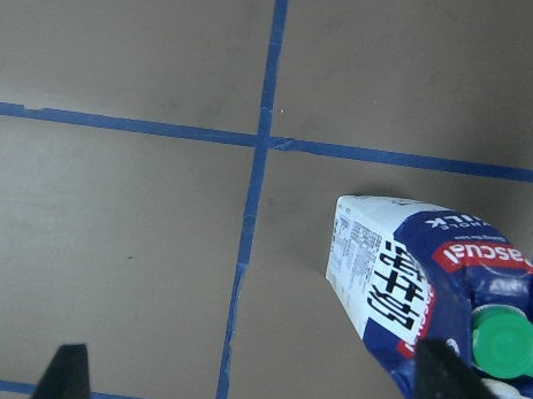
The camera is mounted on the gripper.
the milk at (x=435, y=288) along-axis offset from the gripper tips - 11.4 cm
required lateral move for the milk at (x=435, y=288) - right
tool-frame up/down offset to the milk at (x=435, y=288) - 2.1 cm down
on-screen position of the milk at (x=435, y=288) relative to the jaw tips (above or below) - above
